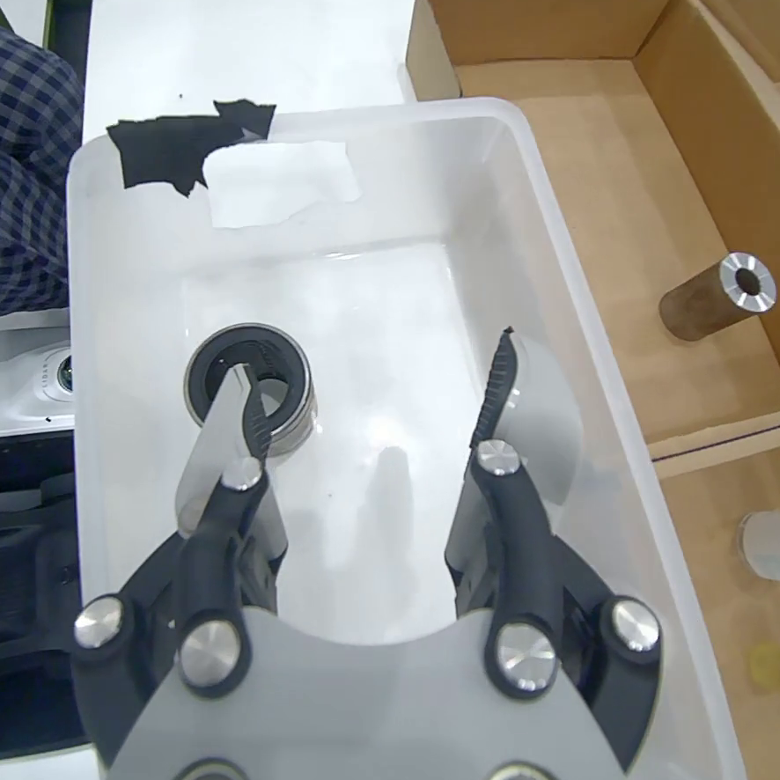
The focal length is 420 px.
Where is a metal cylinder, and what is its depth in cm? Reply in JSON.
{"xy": [720, 296], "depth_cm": 23.0}
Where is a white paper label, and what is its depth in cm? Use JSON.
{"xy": [277, 180], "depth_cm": 28.6}
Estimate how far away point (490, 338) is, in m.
0.25
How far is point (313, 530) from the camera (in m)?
0.23
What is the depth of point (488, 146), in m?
0.20
